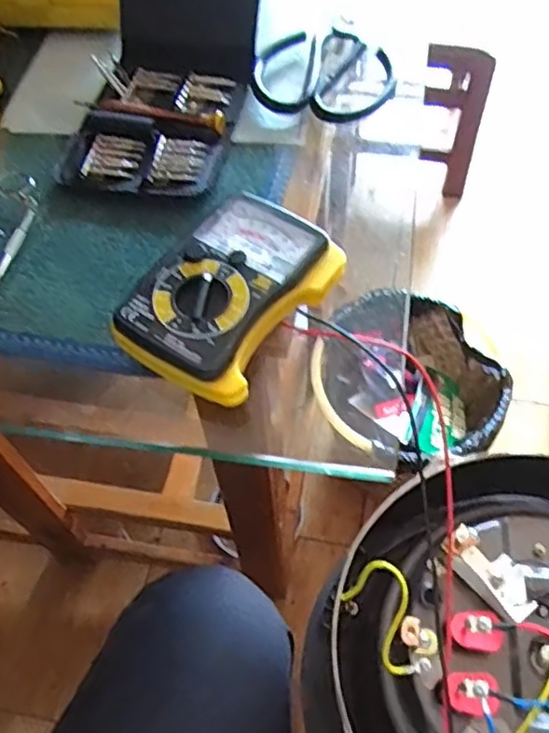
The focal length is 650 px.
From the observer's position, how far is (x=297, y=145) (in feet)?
1.487

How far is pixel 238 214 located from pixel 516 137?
1279mm

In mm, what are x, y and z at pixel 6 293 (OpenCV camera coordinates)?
(-155, -42, 383)

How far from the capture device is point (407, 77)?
1452 mm

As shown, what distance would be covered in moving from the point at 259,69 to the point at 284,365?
0.489m

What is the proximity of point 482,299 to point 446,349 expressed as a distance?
1.136ft

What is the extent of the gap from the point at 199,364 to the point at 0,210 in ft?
0.654

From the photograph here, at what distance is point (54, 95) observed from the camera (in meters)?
0.503

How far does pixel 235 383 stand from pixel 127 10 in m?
0.336

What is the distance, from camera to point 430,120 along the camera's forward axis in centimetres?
151.9

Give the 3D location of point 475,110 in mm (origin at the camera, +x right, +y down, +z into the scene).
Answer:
(376, -478, 1214)

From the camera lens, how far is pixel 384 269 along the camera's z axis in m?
1.246

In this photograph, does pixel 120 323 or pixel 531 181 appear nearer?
pixel 120 323

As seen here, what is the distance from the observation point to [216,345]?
321mm

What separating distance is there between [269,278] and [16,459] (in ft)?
1.839

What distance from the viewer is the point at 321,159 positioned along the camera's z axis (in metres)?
0.451

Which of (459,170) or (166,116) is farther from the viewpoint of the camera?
(459,170)

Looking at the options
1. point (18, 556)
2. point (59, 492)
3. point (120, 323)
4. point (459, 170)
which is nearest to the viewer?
point (120, 323)

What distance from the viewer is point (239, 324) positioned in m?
0.327

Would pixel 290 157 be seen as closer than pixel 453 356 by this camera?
Yes

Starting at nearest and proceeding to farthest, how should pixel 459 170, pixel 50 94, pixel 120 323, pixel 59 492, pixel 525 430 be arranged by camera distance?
pixel 120 323
pixel 50 94
pixel 59 492
pixel 525 430
pixel 459 170

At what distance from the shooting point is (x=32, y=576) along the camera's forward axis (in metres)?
0.956

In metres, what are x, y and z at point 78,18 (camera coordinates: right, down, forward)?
(-0.152, -0.270, 0.516)
